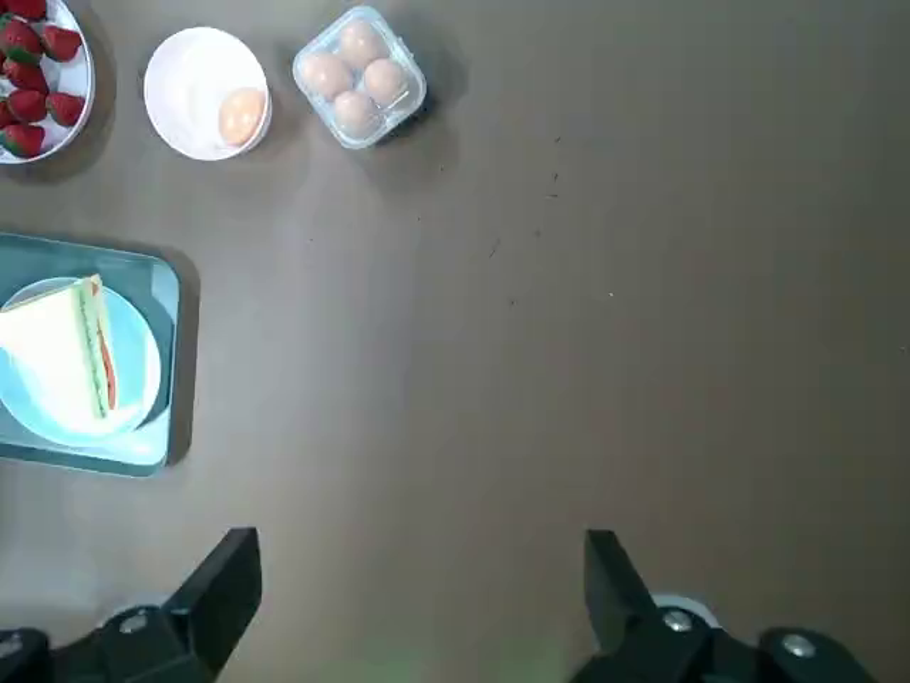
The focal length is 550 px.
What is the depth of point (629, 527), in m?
0.629
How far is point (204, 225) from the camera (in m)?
0.581
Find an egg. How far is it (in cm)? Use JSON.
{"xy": [327, 74], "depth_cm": 50.0}
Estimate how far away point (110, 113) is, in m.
0.564
